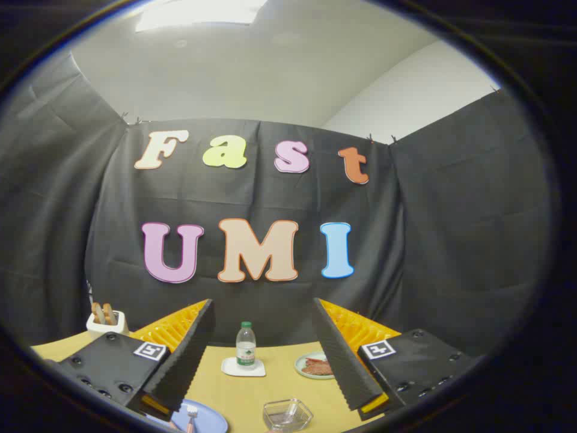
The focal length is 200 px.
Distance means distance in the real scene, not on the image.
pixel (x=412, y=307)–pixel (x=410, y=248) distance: 35.1cm
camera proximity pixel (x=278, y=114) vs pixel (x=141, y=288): pixel (x=141, y=288)
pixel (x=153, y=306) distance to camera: 62.4cm
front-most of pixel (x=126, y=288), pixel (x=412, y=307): pixel (x=126, y=288)
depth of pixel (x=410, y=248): 89.2cm
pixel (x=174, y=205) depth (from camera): 79.8cm
